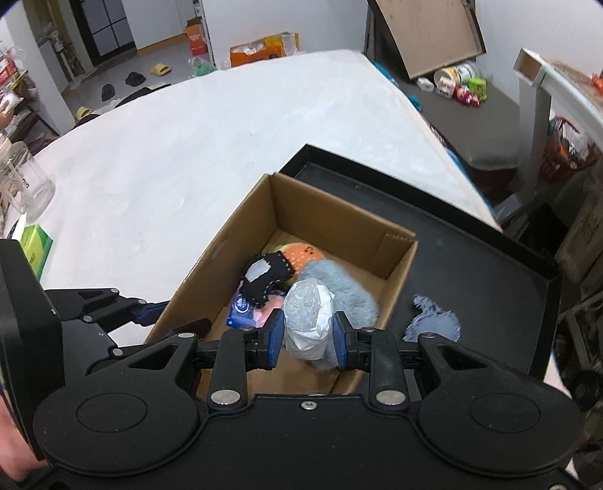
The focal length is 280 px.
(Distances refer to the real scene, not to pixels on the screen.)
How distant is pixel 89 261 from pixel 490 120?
85.3cm

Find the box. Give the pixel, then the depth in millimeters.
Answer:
[339,210], 245 millimeters

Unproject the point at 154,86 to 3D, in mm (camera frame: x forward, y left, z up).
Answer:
(1374, 997, 1049)

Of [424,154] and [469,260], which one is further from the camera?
[424,154]

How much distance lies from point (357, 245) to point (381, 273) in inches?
1.73

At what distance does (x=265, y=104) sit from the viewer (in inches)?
18.71

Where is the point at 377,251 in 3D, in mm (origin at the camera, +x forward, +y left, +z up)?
(261, -65, -2)

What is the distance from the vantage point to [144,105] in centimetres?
52.0

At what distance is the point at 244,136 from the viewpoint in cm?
43.0

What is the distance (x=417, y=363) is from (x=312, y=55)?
2.350 ft

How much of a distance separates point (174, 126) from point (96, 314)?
44.0 centimetres

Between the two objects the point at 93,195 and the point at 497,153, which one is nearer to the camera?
the point at 93,195

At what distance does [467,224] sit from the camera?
31.6cm

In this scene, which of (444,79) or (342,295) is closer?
(342,295)

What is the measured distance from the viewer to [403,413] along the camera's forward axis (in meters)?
0.051

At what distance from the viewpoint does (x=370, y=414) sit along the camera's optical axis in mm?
52

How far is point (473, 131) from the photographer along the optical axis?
0.483 m

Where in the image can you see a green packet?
[36,245]

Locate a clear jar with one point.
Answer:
[22, 181]

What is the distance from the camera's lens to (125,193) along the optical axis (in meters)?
0.383
